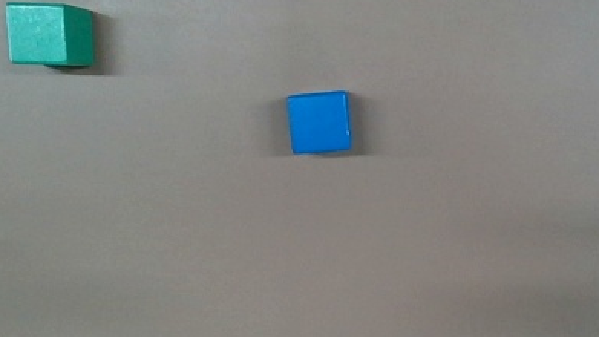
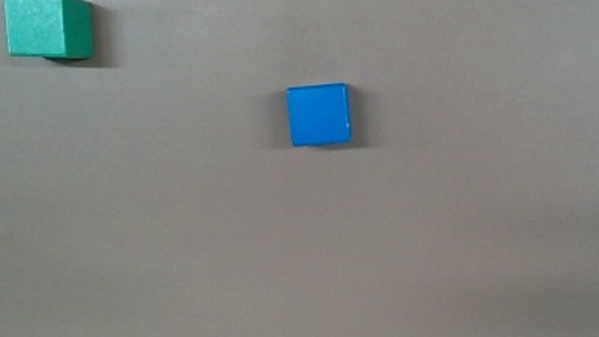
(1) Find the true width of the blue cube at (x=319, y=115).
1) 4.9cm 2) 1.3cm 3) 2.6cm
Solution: 1)
